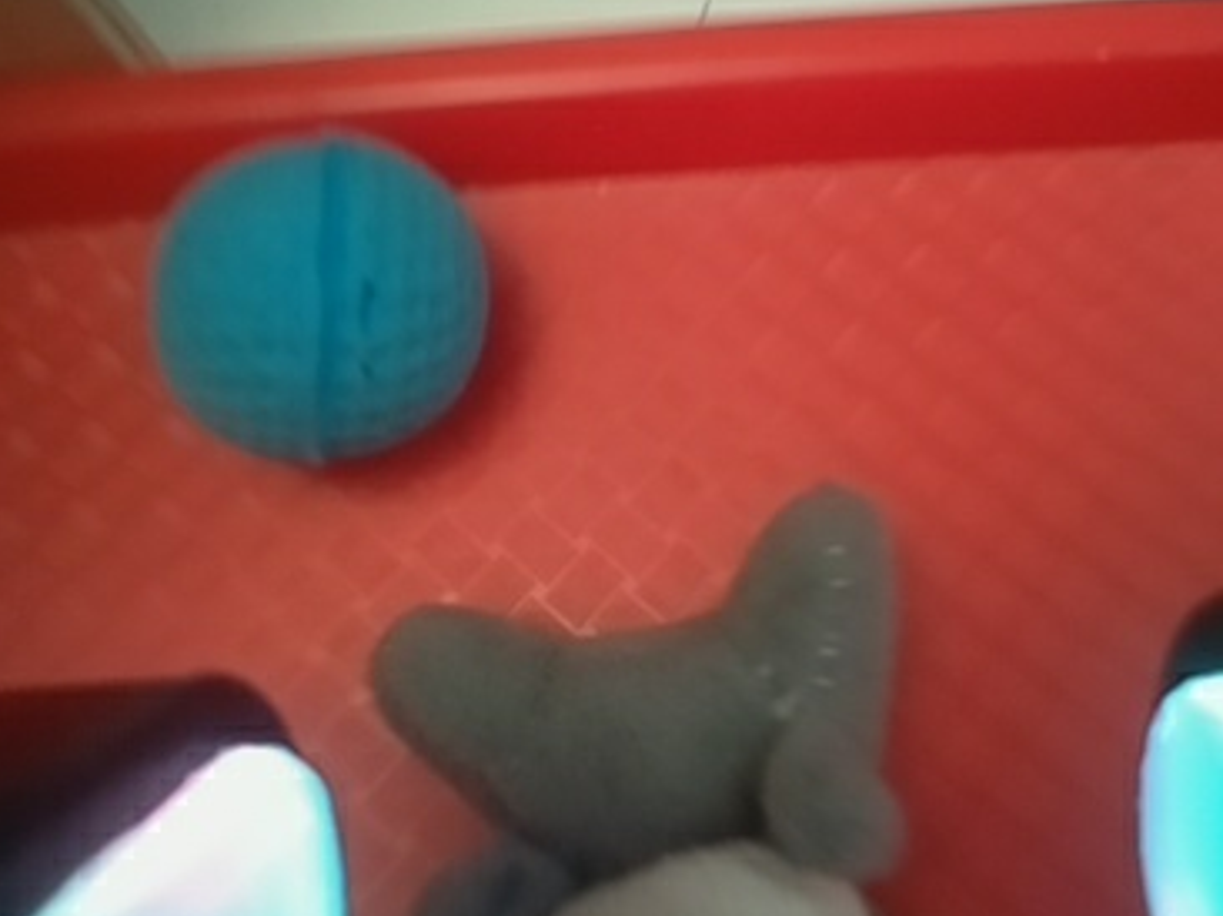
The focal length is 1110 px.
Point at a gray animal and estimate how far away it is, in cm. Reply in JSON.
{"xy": [686, 830], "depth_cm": 12.6}
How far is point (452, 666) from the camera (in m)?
0.136
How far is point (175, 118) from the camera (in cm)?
16.7
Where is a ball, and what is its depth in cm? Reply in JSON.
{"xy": [325, 299], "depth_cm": 14.4}
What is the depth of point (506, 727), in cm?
13.2
